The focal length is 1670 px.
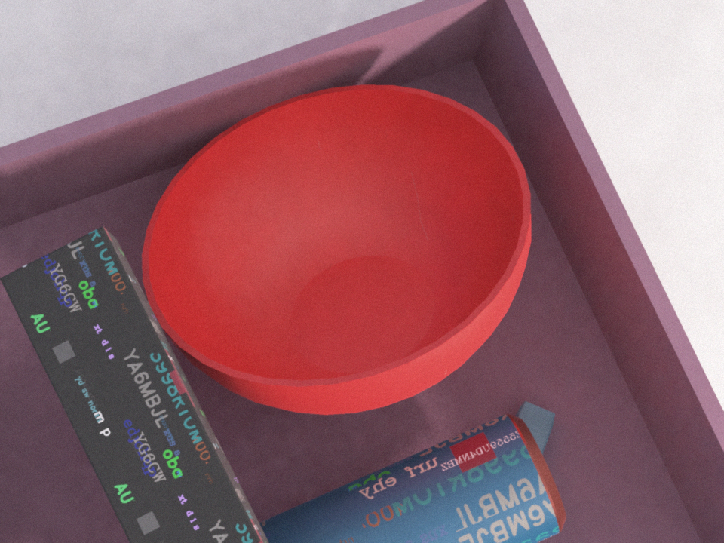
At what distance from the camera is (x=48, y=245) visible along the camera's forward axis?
2.451 ft

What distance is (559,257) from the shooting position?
2.530 ft

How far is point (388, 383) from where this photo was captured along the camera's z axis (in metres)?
0.64

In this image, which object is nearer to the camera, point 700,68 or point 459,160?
point 459,160

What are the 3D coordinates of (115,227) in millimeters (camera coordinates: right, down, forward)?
(-111, -20, 753)

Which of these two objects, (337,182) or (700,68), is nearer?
(337,182)

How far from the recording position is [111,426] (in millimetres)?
630

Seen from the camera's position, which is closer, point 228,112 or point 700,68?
point 228,112

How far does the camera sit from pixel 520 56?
2.406 ft

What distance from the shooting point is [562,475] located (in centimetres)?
74.1

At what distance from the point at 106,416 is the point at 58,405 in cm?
10.2

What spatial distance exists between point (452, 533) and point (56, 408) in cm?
18.5

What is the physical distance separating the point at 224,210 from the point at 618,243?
17.5 cm

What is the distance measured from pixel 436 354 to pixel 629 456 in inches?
5.90

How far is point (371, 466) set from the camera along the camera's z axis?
28.86 inches

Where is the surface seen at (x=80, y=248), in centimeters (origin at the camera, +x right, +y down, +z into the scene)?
(-10.7, -0.9, 63.9)

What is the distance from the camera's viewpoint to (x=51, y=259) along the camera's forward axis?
25.13 inches
